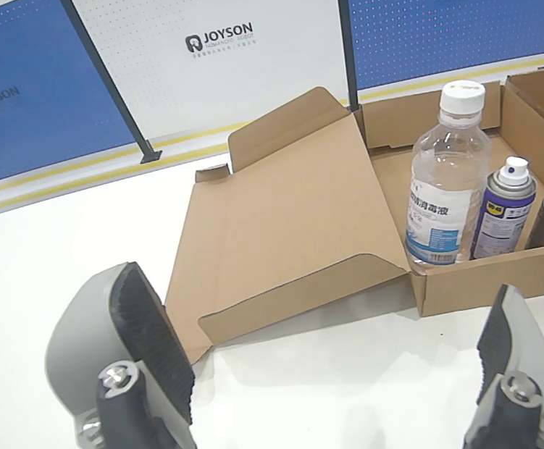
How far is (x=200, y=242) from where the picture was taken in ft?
1.522

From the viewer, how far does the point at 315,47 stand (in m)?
2.279

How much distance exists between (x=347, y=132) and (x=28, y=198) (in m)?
2.800

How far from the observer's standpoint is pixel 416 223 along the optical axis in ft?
1.019

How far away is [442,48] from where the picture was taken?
7.399 feet

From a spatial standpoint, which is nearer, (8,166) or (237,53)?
(237,53)

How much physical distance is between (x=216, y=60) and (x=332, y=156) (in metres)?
2.132

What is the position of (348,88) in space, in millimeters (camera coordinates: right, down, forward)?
(521, -921, 2412)

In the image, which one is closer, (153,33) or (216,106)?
(153,33)

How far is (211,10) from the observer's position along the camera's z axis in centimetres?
216.7

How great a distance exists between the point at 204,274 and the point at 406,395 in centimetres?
25.9

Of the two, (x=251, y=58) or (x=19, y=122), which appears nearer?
(x=251, y=58)

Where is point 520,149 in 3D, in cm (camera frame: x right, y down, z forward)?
(33.4, -10.5, 43.6)

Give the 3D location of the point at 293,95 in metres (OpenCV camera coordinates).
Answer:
(0.152, -0.871, 2.470)

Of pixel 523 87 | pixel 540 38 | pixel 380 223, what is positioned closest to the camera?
pixel 380 223

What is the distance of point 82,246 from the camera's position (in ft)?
1.768

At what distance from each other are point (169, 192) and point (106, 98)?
2190mm

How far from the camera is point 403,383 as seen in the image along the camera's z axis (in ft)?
0.887

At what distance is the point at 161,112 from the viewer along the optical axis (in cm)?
252.5

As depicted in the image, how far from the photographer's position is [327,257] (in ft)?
1.100

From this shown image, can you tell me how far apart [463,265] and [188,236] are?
1.128 ft

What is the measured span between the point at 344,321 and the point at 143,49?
241.1 centimetres

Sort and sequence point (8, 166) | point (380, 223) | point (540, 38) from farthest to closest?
point (8, 166), point (540, 38), point (380, 223)
